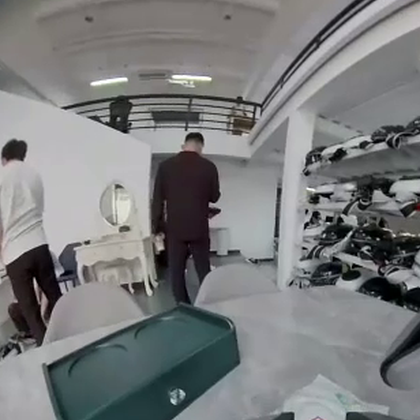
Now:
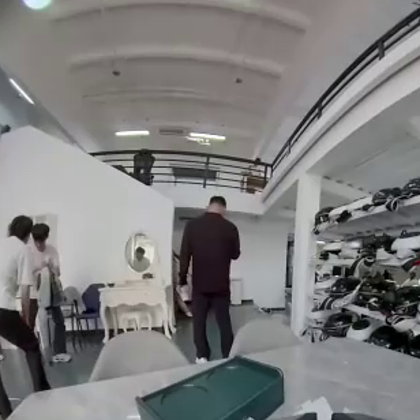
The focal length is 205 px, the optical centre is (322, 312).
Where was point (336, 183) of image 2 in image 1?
[332, 123]
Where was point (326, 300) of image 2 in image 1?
[315, 248]
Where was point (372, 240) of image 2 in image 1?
[369, 181]
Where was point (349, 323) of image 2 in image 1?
[339, 273]
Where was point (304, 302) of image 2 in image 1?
[291, 250]
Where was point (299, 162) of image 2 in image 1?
[290, 99]
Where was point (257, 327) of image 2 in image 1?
[224, 274]
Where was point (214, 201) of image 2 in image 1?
[190, 138]
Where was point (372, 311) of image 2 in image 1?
[365, 260]
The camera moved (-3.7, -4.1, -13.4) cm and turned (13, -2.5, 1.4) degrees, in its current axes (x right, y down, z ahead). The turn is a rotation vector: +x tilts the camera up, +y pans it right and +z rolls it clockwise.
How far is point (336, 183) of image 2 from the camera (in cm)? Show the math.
Match in image 1: (332, 123)
Lens distortion: too large to triangulate
Depth ~ 329.2 cm
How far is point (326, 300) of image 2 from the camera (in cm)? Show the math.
Match in image 1: (315, 248)
Lens distortion: small
Corrected for the turn = (315, 248) rotated by (-13, 2.5, -1.4) degrees = (323, 297)
Shift in x = 323 - 326 = -3 px, too small to triangulate
Depth ~ 236.0 cm
